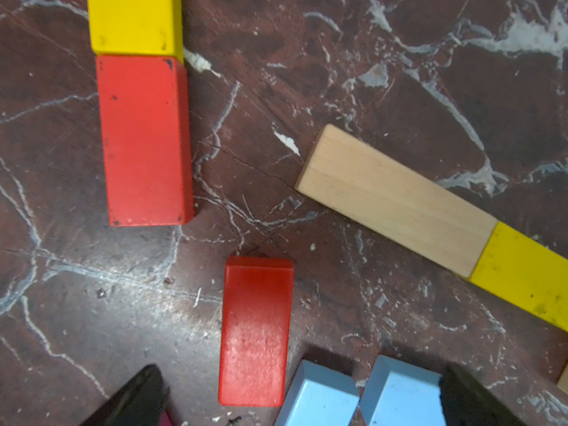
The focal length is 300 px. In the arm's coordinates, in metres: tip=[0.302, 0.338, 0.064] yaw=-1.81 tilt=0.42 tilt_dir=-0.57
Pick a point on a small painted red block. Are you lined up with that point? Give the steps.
Small painted red block: pixel (259, 279)
Where the gripper would land: (290, 326)
Offset right in the image ~ -0.013 m
Offset up in the image ~ 0.020 m
Image right, in the arm's axes = (cos(yaw), sin(yaw)) = (cos(-1.81), sin(-1.81)) = (-0.237, -0.972)
Image up, in the arm's axes = (-sin(yaw), cos(yaw)) = (0.972, -0.237)
Move = offset right * image right + offset up * image up = -0.013 * (-0.237, -0.972) + 0.020 * (0.972, -0.237) = (0.023, 0.008) m
Goal = tip + move = (0.302, 0.338) + (0.023, 0.008) = (0.325, 0.346) m
Distance to move = sqrt(0.023**2 + 0.008**2) = 0.024 m
Lined up (within 0.02 m)? 0.024 >= 0.02, so no
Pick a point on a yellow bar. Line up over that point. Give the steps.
Yellow bar: pixel (519, 271)
Where the gripper would land: (290, 326)
Offset right in the image ~ 0.109 m
Offset up in the image ~ 0.021 m
Image right, in the arm's axes = (cos(yaw), sin(yaw)) = (cos(-1.81), sin(-1.81)) = (-0.237, -0.972)
Image up, in the arm's axes = (-sin(yaw), cos(yaw)) = (0.972, -0.237)
Move = offset right * image right + offset up * image up = 0.109 * (-0.237, -0.972) + 0.021 * (0.972, -0.237) = (-0.005, -0.111) m
Goal = tip + move = (0.302, 0.338) + (-0.005, -0.111) = (0.297, 0.227) m
Distance to move = sqrt((-0.005)**2 + (-0.111)**2) = 0.111 m
Already lined up (within 0.02 m)? 0.111 >= 0.02, so no
